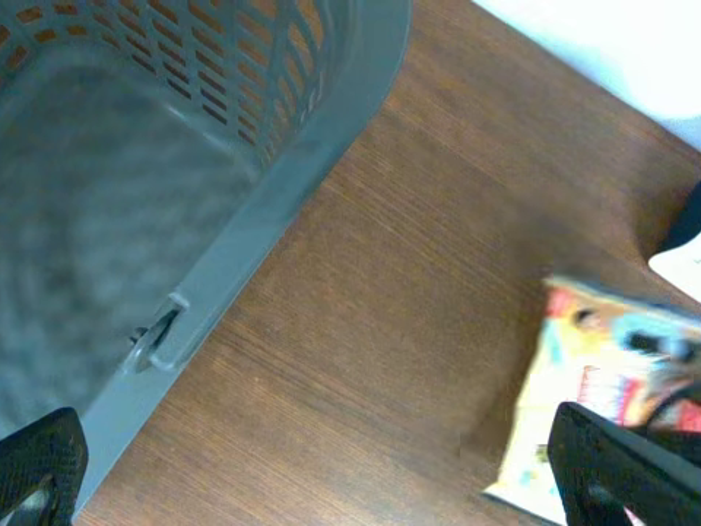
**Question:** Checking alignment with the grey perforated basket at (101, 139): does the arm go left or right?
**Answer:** left

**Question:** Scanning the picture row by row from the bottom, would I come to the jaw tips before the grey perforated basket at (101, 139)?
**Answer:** yes

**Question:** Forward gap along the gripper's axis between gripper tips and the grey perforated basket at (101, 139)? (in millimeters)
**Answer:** 326

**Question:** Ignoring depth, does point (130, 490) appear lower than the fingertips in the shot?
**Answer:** yes

